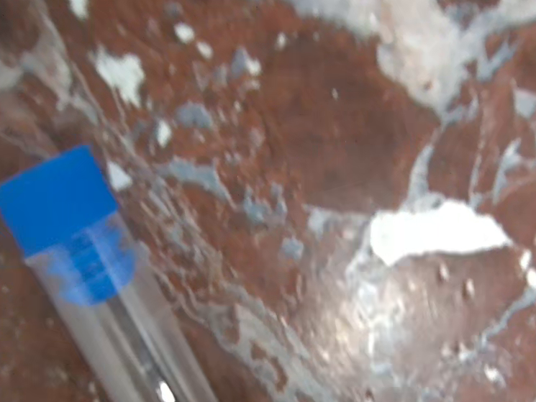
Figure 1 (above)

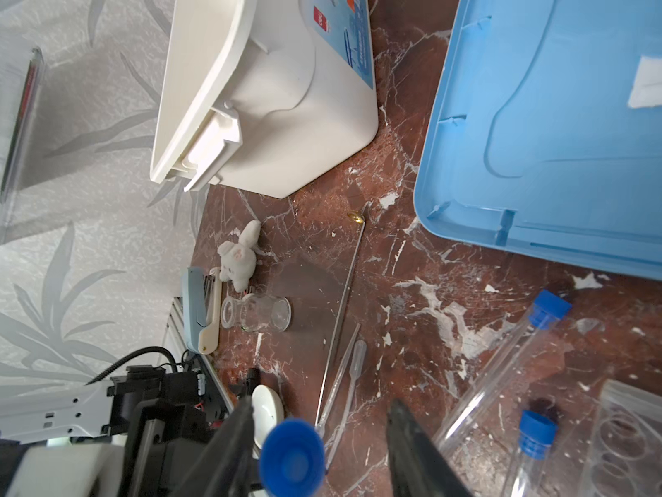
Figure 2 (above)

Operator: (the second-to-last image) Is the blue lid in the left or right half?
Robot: left
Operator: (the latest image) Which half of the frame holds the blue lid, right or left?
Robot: right
